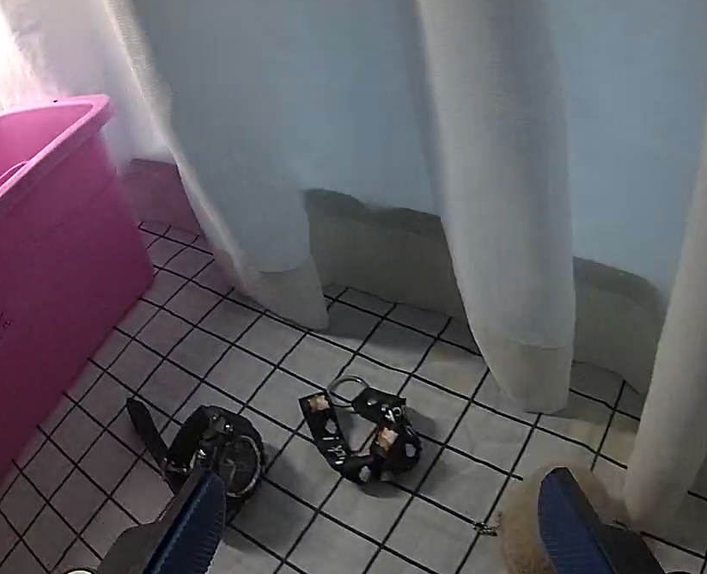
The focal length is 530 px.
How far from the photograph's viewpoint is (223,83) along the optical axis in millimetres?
284

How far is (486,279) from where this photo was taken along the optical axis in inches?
10.99

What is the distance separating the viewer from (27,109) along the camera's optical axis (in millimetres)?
443

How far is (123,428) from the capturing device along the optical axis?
378 millimetres

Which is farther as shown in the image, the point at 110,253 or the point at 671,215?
the point at 110,253

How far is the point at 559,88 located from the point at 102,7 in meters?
0.41

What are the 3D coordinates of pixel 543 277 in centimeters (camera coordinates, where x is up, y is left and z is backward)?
(0.6, -9.4, -25.1)

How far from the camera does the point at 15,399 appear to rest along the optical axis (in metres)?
0.36

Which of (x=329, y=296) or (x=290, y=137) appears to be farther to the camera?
(x=329, y=296)

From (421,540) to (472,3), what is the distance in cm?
27.9

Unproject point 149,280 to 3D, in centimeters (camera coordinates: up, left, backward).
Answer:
(1.0, 19.8, -48.9)

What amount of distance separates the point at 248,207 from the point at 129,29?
0.14m

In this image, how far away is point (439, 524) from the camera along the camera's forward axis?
0.954ft

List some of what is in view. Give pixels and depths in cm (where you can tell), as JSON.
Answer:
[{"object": "bin", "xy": [0, 320], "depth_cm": 33.1}, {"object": "black watch", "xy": [216, 448], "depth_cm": 29.2}, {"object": "beige pompom", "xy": [526, 534]}]

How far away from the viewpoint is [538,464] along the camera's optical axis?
30.6 centimetres

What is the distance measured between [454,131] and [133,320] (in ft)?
1.16

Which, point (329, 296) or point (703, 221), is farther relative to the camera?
point (329, 296)

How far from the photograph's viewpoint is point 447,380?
14.36 inches
